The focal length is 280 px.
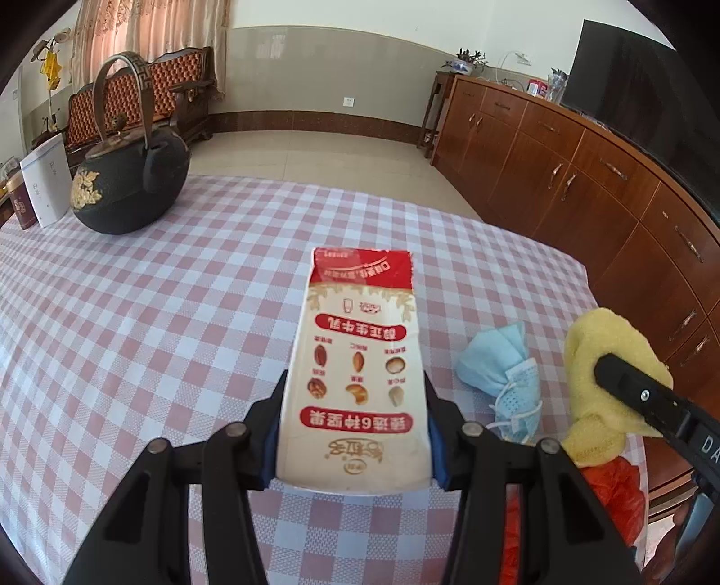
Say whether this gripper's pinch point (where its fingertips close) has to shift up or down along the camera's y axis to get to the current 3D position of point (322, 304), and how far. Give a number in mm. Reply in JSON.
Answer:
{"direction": "up", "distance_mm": 35}

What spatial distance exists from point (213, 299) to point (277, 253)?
6.6cm

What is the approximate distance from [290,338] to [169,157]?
0.667 ft

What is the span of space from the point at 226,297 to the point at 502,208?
1.379 meters

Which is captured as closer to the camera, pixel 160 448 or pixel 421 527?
pixel 160 448

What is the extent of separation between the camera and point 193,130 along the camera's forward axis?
1424 millimetres

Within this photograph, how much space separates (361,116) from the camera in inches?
76.59

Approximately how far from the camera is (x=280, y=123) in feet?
6.269

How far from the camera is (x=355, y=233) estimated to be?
9.77 inches

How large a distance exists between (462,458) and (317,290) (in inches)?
3.42

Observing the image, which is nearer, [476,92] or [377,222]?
[377,222]

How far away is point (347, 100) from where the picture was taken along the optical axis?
1.822m

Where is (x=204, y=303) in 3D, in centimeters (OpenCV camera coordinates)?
(-10.3, -0.2, 17.3)

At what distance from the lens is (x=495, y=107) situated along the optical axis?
1.038m

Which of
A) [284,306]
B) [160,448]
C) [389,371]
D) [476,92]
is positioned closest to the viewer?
[160,448]

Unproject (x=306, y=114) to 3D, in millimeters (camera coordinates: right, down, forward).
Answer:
(-380, -1612, 1872)

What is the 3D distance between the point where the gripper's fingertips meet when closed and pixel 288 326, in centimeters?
6.1

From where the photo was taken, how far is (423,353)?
17.2 cm

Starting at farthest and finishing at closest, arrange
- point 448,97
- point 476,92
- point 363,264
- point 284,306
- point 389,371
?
point 448,97 > point 476,92 > point 284,306 > point 363,264 > point 389,371

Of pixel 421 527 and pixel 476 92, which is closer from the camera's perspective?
pixel 421 527

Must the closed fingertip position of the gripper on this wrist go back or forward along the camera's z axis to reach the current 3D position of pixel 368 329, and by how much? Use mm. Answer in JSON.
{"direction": "back", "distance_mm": 22}

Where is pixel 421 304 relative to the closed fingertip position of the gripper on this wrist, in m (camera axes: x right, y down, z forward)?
(0.052, -0.036, 0.069)

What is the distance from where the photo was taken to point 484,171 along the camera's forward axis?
49.24 inches

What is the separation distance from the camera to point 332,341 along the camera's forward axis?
103mm

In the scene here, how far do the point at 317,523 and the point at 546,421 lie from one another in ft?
0.527

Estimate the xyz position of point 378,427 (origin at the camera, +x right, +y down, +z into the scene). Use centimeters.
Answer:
(0.9, 3.9, 8.3)

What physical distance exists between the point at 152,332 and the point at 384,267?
0.155 metres
